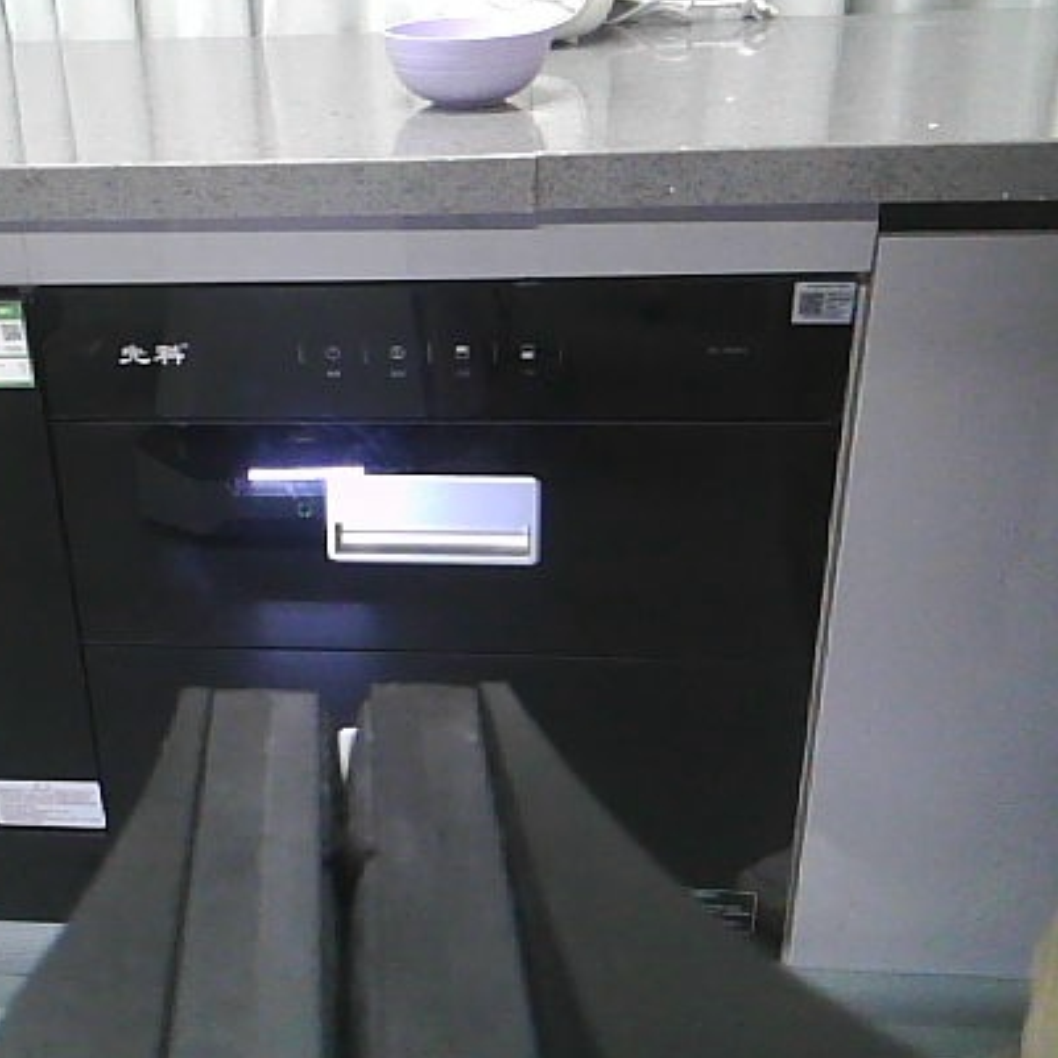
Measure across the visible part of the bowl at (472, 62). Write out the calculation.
Physical size ~ 11.5 cm
Edges: (391, 62), (542, 62)
Size in the image = 542 - 391 = 151 px
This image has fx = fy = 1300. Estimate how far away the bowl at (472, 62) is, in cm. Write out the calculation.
Depth = focal length * physical size / size in the image = 1300 * 11.5 / 151 = 99.0 cm
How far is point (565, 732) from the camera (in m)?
1.08
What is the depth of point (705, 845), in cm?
110.5
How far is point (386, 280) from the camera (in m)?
0.93
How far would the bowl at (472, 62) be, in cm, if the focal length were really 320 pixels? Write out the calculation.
Depth = focal length * physical size / size in the image = 320 * 11.5 / 151 = 24.4 cm
